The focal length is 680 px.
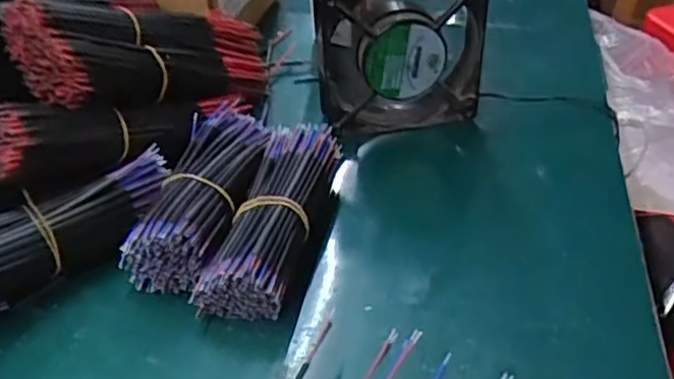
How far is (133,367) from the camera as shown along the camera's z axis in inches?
14.35

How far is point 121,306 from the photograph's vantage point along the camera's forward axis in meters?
0.400

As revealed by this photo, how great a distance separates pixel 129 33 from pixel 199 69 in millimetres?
57

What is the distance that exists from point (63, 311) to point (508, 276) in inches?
10.47

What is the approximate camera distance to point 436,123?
538mm

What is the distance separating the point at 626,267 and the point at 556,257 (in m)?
0.041

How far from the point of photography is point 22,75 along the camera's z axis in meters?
0.432

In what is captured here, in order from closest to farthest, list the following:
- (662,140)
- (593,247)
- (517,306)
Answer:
(517,306), (593,247), (662,140)

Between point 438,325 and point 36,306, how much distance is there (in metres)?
0.235

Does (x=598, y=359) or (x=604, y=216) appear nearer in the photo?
(x=598, y=359)

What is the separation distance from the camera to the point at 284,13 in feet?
2.332

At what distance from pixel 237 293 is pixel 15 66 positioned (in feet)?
0.703

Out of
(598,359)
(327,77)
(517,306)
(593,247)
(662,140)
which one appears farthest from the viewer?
(662,140)

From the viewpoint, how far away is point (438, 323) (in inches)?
14.90

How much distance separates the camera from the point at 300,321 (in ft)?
1.265

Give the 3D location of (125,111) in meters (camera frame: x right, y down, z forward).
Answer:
(-0.141, -0.052, 0.452)

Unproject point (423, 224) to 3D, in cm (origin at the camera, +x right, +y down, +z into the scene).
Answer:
(5.8, 2.4, 45.4)

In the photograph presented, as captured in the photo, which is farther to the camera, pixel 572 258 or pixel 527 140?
pixel 527 140

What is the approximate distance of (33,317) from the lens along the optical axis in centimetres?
39.3

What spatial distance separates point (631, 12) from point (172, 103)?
1366mm

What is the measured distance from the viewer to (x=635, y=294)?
1.276 feet

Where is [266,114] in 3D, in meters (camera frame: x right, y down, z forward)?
(-0.058, -0.061, 0.555)

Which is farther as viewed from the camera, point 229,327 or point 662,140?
point 662,140
